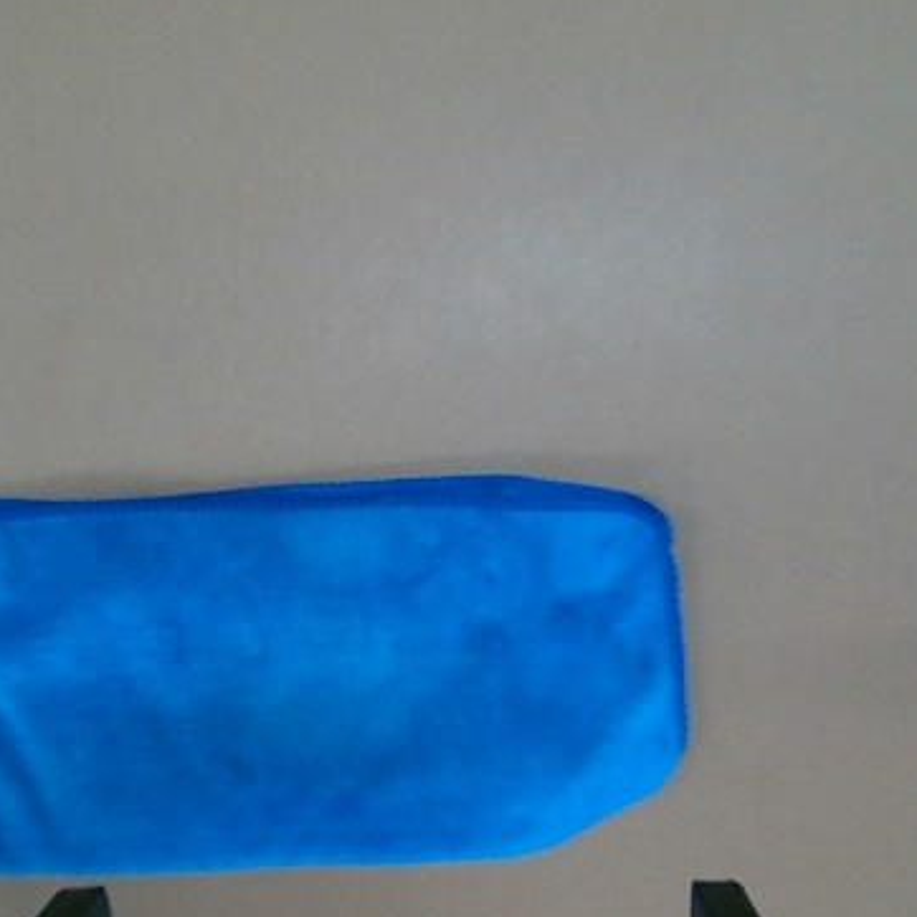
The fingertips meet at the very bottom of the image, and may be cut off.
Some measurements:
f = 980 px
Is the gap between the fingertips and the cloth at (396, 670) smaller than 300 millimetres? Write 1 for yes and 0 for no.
1
